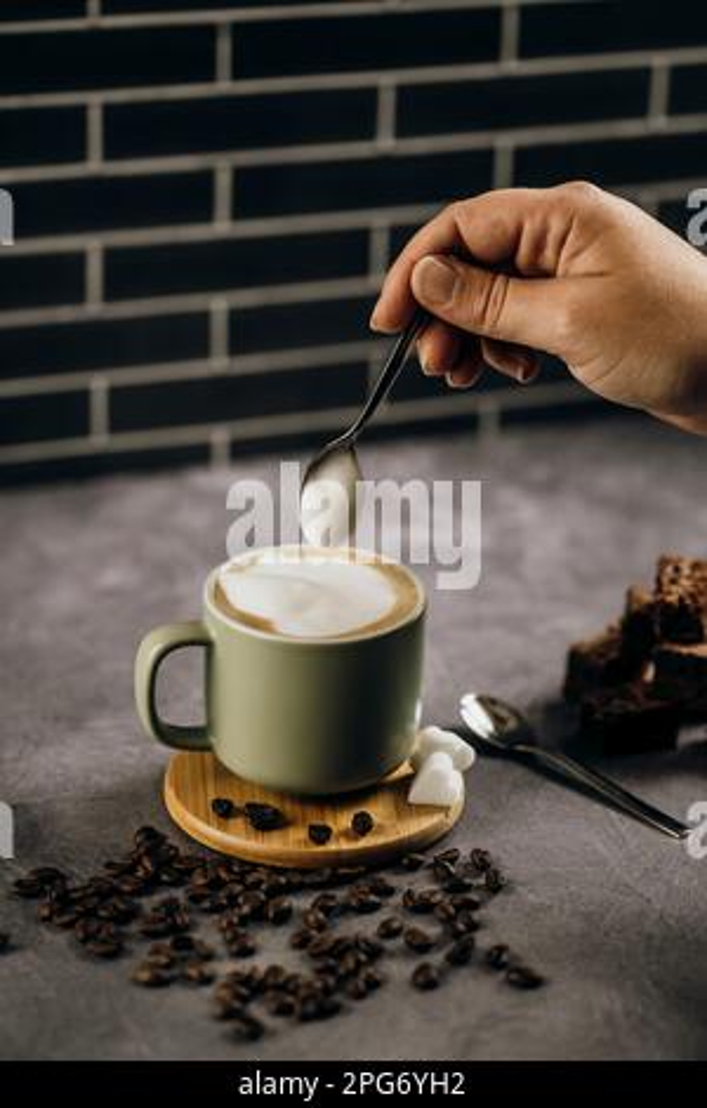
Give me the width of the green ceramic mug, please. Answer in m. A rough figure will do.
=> 0.11
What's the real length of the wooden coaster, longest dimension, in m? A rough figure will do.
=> 0.11
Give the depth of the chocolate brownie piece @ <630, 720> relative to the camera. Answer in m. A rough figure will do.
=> 1.13
